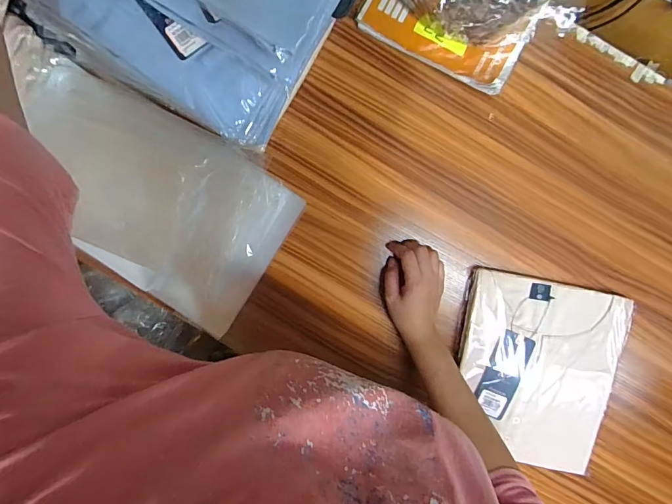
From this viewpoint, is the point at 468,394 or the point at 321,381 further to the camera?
the point at 468,394

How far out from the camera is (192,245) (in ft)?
1.649

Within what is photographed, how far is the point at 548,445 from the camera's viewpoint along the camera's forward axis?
52.4 centimetres

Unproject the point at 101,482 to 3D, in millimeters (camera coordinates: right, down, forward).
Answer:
(-105, 103, 170)

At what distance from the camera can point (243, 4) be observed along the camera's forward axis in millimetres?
314

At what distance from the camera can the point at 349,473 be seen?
263 millimetres

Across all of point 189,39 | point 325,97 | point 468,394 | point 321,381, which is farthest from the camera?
point 325,97

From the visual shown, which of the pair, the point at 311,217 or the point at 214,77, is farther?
the point at 311,217

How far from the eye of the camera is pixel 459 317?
21.00 inches

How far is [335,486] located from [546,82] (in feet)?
1.742

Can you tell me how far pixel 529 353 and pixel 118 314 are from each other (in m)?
0.593

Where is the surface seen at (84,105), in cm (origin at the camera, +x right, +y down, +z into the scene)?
(-31.9, -18.5, 48.2)

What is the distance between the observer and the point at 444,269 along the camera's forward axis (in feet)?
1.747

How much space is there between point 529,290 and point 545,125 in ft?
0.730

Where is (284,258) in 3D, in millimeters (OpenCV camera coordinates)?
(-73, 10, 539)

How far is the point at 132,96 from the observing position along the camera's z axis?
483 millimetres

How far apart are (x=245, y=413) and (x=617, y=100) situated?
57.7 cm

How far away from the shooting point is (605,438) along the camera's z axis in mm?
564

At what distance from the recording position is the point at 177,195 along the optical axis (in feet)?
1.607

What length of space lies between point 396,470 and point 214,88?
1.238 feet

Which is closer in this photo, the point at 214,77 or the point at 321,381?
the point at 321,381

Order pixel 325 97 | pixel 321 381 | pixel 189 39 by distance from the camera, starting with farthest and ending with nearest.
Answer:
pixel 325 97
pixel 189 39
pixel 321 381

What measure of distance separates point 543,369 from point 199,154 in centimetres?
53.3
